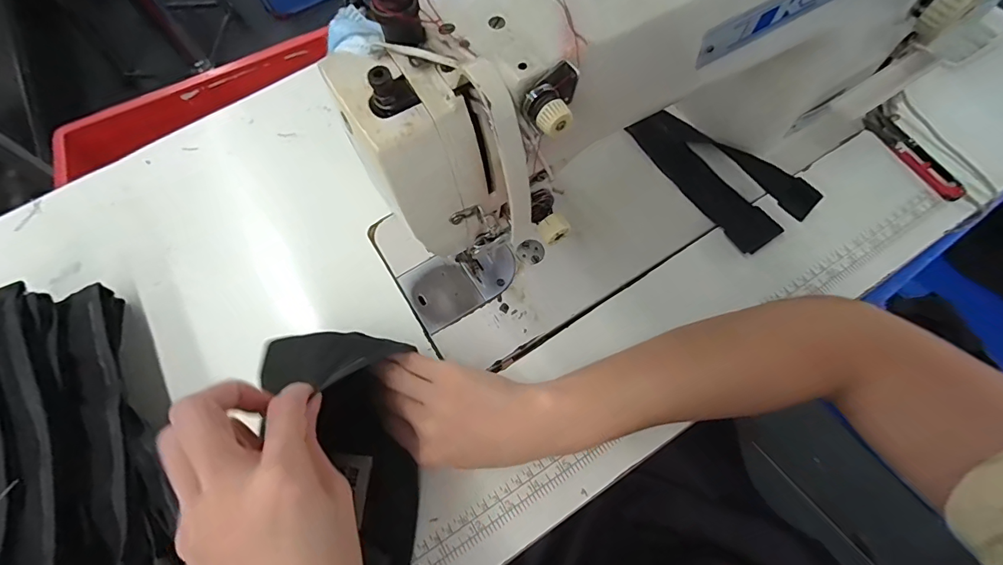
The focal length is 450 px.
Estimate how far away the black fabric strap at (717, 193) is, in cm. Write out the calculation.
Endpoints: (659, 111), (783, 231)
Real size ≈ 15.5 cm
Size in pixels = √((783 - 659)² + (231 - 111)²) = 173 px
Distance = focal length · real size / size in pixels = 450 · 15.5 / 173 = 40.3 cm
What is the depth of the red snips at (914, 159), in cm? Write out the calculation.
Endpoints: (869, 112), (957, 200)
Real size ≈ 11.4 cm
Size in pixels = √((957 - 869)² + (200 - 112)²) = 124 px
Distance = focal length · real size / size in pixels = 450 · 11.4 / 124 = 41.4 cm
